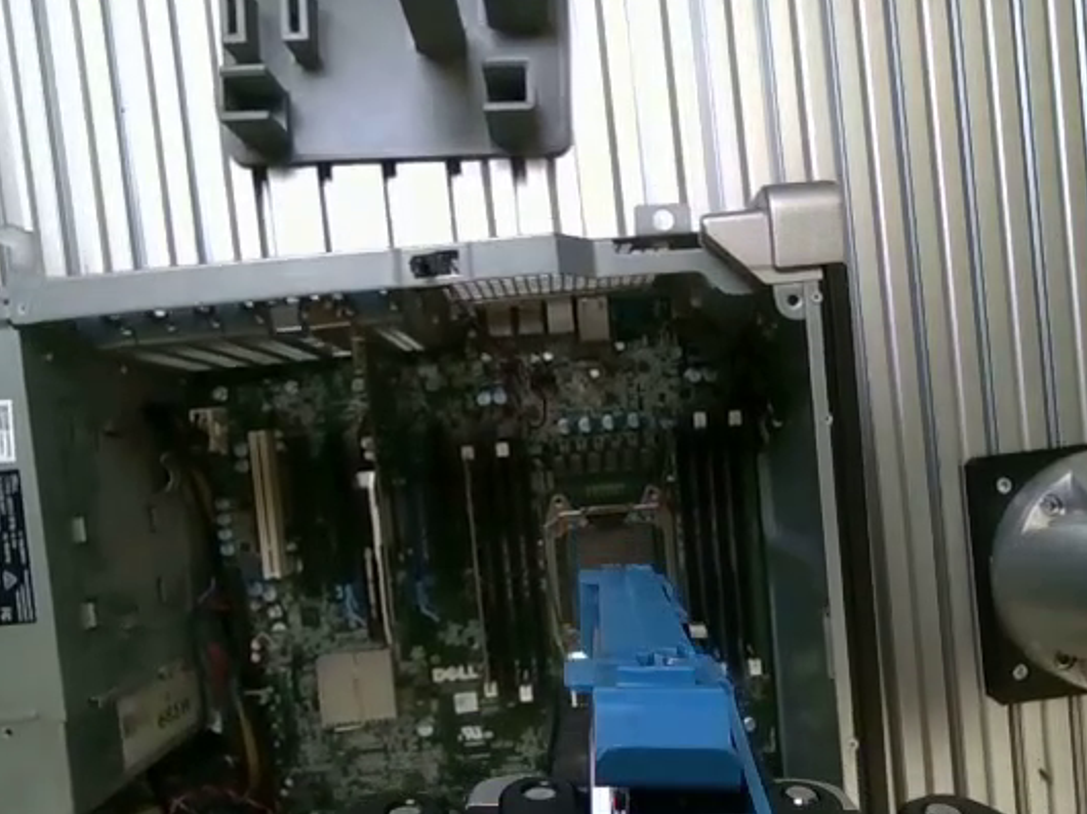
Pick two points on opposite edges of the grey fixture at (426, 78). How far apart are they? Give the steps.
Real span ≈ 20.1 cm
Opposite edges: (222, 78), (571, 78)
Span in the image = 571 - 222 = 349 px
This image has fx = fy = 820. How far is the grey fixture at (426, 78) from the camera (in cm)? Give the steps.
Distance = focal length · real span / span in the image = 820 · 20.1 / 349 = 47.2 cm
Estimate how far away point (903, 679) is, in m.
0.529
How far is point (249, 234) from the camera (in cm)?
49.2
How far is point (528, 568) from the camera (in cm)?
48.7
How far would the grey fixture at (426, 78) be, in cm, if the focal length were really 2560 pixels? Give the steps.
Distance = focal length · real span / span in the image = 2560 · 20.1 / 349 = 147.4 cm
